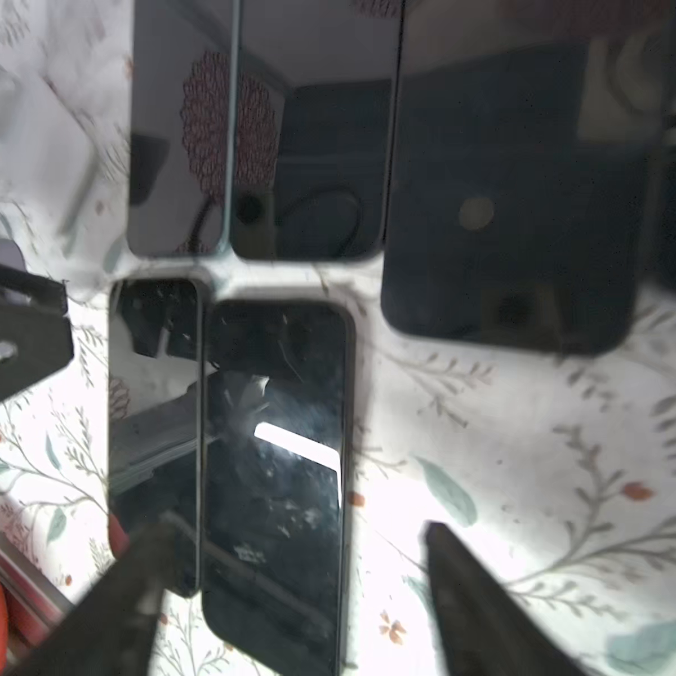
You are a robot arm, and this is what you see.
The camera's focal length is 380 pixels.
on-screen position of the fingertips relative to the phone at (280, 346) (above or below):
below
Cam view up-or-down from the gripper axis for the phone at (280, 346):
up
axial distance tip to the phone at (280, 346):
75 millimetres
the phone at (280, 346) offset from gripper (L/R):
left 5 millimetres
